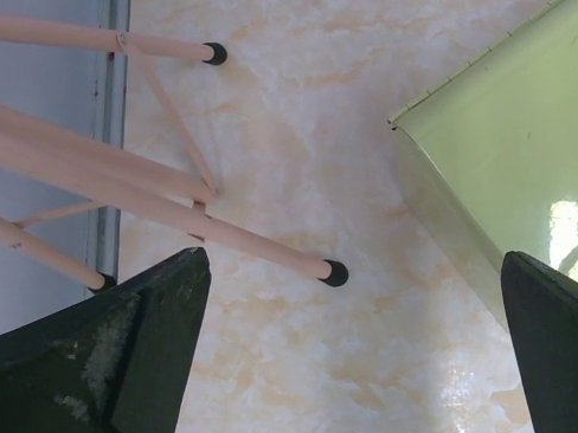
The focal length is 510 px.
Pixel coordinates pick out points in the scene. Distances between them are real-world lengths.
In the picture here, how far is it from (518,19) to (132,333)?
42.4cm

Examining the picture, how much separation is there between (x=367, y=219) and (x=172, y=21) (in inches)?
10.60

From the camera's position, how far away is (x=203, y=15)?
1.604 feet

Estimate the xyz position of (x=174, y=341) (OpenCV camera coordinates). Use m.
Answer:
(-0.027, 0.030, 0.129)

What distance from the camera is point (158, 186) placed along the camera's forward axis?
1.194 feet

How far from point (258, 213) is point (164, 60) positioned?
17.7cm

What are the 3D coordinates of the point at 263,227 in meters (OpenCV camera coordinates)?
(-0.020, 0.009, 0.438)

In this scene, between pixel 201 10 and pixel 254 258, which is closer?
pixel 254 258

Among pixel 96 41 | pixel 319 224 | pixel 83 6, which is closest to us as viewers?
pixel 96 41

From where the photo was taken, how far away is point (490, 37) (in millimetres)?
414

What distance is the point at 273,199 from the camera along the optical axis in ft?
1.44

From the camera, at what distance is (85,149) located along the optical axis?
11.64 inches

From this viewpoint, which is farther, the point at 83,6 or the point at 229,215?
the point at 83,6

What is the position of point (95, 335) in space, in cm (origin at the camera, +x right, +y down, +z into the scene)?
(-3.3, 2.0, 9.2)

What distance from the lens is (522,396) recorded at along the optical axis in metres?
0.36

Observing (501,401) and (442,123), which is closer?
(442,123)

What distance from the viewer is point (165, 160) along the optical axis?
475 mm

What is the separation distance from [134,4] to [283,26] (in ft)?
0.51

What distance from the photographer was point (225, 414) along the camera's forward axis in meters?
0.42

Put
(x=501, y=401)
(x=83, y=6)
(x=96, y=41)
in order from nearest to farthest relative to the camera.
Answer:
(x=96, y=41) → (x=501, y=401) → (x=83, y=6)

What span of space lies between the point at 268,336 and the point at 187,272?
29.6cm

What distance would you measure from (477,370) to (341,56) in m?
0.28

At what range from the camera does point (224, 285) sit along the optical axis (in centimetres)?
43.8
